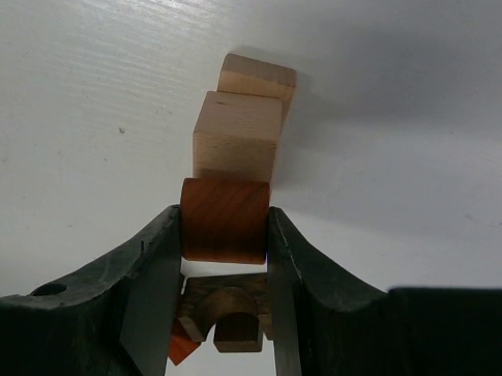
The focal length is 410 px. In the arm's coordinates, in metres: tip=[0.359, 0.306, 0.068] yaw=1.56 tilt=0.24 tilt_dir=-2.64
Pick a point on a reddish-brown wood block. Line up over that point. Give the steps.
Reddish-brown wood block: pixel (226, 220)
Where the gripper would land: (224, 216)
Gap right in the picture ≈ 0.002 m
Gap up in the picture ≈ 0.007 m
Picture right, in the arm's axes = (cos(yaw), sin(yaw)) = (cos(1.56), sin(1.56)) = (0.011, 1.000)
Picture up, in the arm's axes = (-sin(yaw), cos(yaw)) = (-1.000, 0.011)
Move = gap right × picture right + gap up × picture up = 0.002 × (0.011, 1.000) + 0.007 × (-1.000, 0.011) = (-0.007, 0.002) m
New position = tip + move = (0.359, 0.306) + (-0.007, 0.002) = (0.352, 0.308) m
Length of the move = √((-0.007)² + 0.002²) = 0.007 m
Lined up before the move (within 0.02 m)? 0.007 < 0.02, so yes
